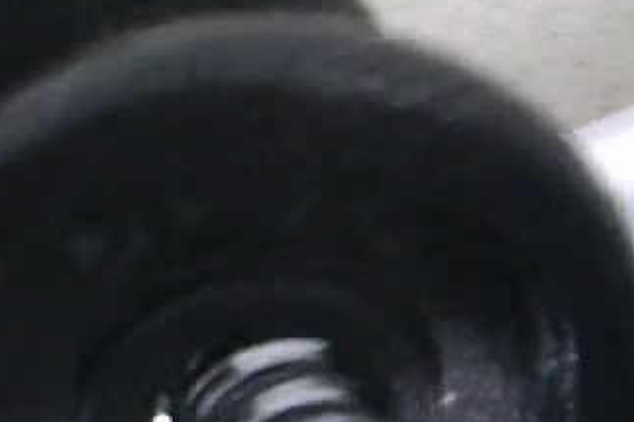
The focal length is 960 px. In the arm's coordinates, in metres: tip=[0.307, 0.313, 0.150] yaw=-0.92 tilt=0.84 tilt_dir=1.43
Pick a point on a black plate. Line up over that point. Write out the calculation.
Black plate: at (209, 165)
Where the gripper would land: (220, 380)
Offset right in the image ~ 0.019 m
Offset up in the image ~ 0.022 m
Image right, in the arm's axes = (cos(yaw), sin(yaw)) = (cos(-0.92), sin(-0.92)) = (0.606, -0.796)
Image up, in the arm's axes = (-sin(yaw), cos(yaw)) = (0.796, 0.606)
Move = offset right * image right + offset up * image up = 0.019 * (0.606, -0.796) + 0.022 * (0.796, 0.606) = (0.029, -0.002) m
Goal = tip + move = (0.307, 0.313) + (0.029, -0.002) = (0.336, 0.311) m
Distance to move = sqrt(0.029**2 + (-0.002)**2) = 0.029 m
Lined up before the move (within 0.02 m)? 0.029 >= 0.02, so no
